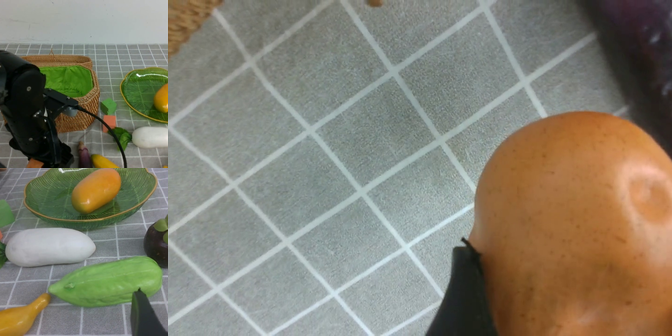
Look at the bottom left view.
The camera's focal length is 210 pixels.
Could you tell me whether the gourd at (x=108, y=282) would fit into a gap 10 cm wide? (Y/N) Y
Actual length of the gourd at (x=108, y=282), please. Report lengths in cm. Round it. 12 cm
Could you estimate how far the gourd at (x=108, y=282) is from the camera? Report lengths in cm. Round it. 23 cm
